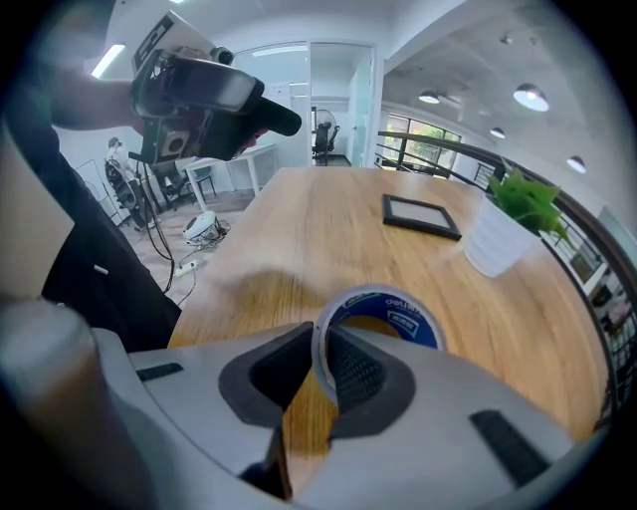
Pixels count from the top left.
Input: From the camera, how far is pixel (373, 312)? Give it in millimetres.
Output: 132 millimetres.
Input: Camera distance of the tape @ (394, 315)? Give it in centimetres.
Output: 12.6 centimetres.
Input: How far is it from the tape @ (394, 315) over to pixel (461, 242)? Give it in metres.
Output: 0.225 metres.
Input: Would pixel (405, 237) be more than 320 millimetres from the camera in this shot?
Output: No.
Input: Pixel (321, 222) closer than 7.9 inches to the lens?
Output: No.
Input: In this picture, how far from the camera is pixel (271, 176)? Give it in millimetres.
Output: 2456 millimetres.
